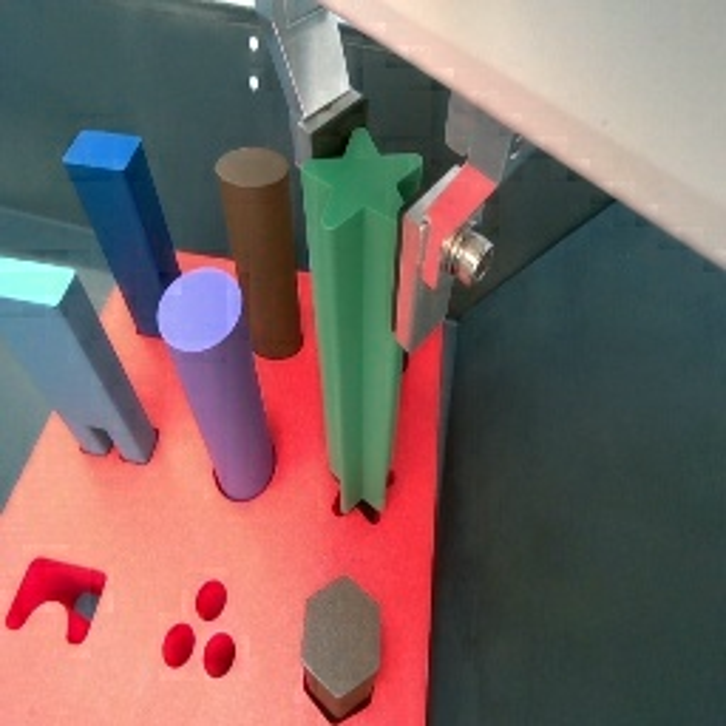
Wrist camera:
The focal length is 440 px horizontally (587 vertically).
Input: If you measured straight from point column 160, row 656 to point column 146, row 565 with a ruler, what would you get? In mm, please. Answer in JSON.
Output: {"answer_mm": 35}
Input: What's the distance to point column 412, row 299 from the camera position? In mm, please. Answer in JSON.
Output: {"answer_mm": 133}
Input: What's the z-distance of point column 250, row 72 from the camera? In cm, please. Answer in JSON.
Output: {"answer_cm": 30.8}
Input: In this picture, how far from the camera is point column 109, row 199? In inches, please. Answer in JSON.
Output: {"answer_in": 8.6}
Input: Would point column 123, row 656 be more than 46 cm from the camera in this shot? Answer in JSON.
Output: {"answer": false}
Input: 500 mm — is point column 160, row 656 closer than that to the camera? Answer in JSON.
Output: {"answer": true}
